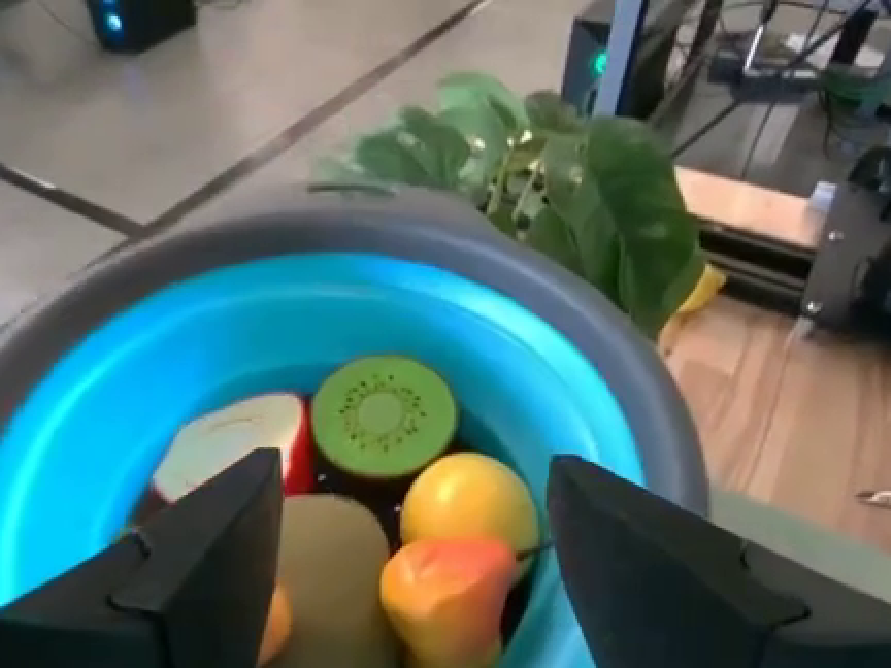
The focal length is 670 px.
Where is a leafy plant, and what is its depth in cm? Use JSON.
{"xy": [568, 176], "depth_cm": 28.3}
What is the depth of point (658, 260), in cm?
29.8
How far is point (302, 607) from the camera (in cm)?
17.2
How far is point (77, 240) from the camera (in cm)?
214.4
